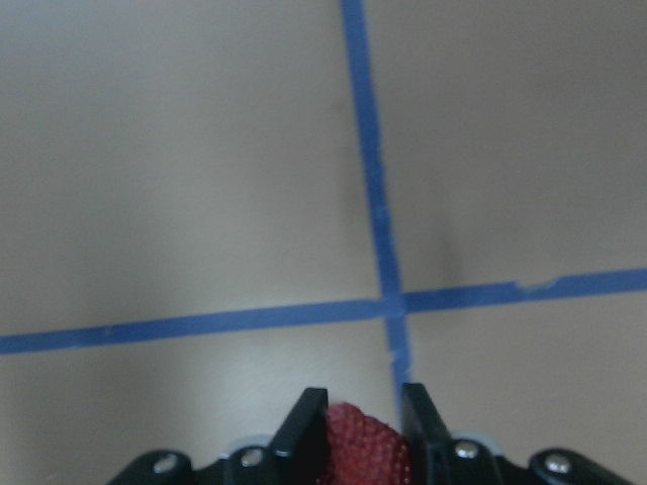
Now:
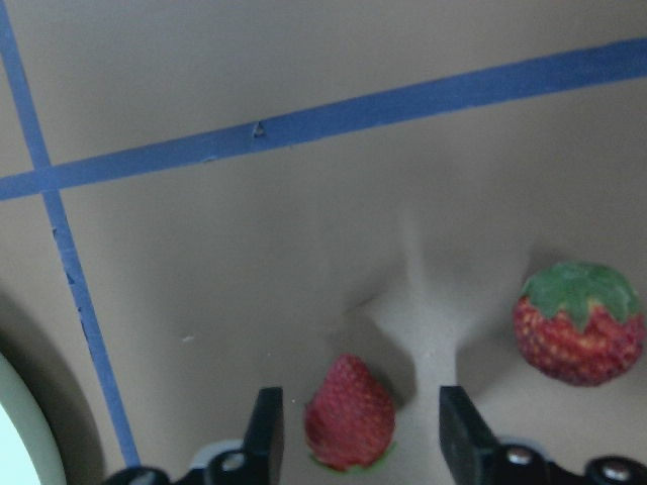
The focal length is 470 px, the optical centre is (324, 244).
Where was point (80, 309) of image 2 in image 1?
out of view
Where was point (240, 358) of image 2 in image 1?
out of view
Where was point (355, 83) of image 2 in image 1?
[171, 309]
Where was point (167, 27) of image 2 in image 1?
[43, 259]
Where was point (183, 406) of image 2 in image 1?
out of view
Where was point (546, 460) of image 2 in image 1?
on the gripper
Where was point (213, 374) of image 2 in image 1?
out of view
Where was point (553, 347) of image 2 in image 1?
out of view
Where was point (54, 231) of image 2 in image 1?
out of view
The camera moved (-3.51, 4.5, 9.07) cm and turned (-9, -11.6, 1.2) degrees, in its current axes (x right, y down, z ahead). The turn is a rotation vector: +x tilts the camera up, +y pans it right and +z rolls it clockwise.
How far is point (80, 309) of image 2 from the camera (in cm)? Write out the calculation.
Match in image 1: out of view, so can't triangulate
Estimated depth ≈ 20.6 cm
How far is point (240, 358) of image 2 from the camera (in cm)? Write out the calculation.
Match in image 1: out of view, so can't triangulate
Estimated depth ≈ 18.4 cm
